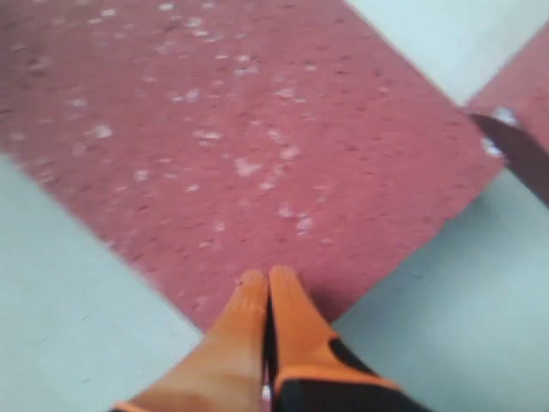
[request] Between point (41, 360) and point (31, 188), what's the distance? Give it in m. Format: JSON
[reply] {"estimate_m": 0.087}
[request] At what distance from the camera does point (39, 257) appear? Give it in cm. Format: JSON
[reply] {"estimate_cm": 20.6}
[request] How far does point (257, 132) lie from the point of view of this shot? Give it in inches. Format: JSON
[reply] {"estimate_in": 5.0}
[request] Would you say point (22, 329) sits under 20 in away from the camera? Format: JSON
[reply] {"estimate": true}
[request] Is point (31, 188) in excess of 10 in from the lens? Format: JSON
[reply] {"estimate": false}
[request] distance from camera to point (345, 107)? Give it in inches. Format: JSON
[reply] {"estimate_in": 4.8}
